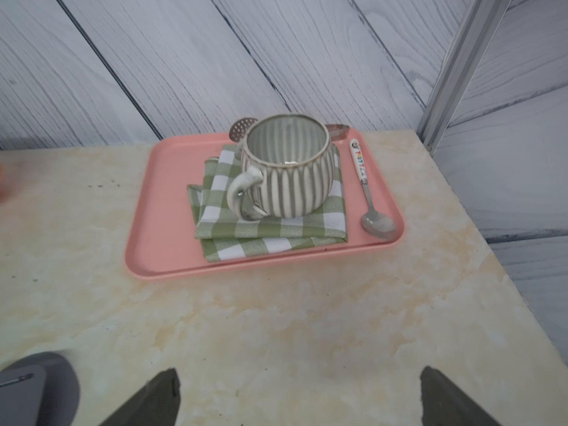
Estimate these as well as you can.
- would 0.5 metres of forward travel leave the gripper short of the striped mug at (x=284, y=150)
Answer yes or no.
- No
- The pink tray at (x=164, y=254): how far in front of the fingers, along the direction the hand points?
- 165 millimetres
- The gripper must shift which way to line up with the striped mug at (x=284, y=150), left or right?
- Left
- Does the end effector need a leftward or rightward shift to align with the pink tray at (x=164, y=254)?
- Left
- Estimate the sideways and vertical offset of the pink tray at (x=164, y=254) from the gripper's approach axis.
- Left 146 millimetres, then down 51 millimetres
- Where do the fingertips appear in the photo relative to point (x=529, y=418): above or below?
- Above
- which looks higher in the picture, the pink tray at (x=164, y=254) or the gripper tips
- The pink tray at (x=164, y=254)
